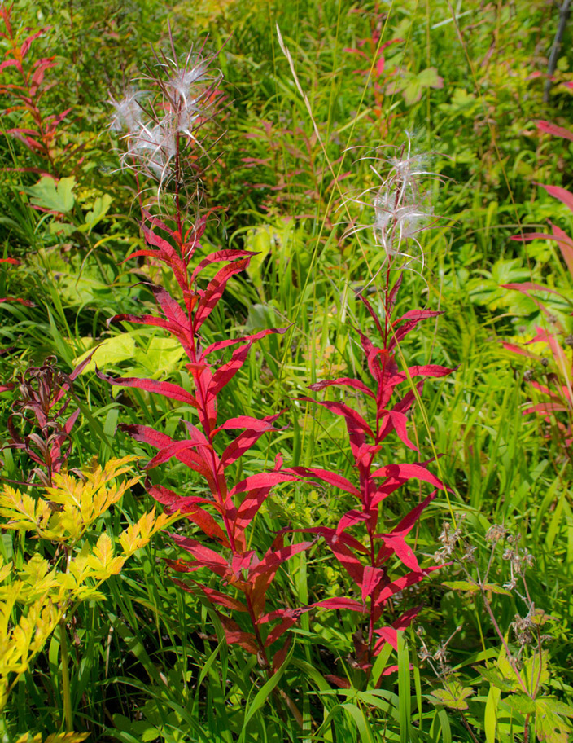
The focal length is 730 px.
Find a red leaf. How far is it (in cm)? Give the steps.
Position in the image: (151, 387)
Endpoints: (95, 372), (196, 401)
Size in the image = sqrt((196 - 95)^2 + (401 - 372)^2) = 105 px
Physical size ≈ 11.6 cm
Depth = focal length * physical size / size in the image = 730 * 11.6 / 105 = 80.6 cm
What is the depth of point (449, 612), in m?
0.99
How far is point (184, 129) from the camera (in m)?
0.73
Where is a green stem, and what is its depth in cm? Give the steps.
Position in the image: (65, 677)
Endpoints: (62, 619), (69, 732)
Size in the image = sqrt((69 - 62)^2 + (732 - 619)^2) = 113 px
Physical size ≈ 11.8 cm
Depth = focal length * physical size / size in the image = 730 * 11.8 / 113 = 76.2 cm
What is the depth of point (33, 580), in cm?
76.6
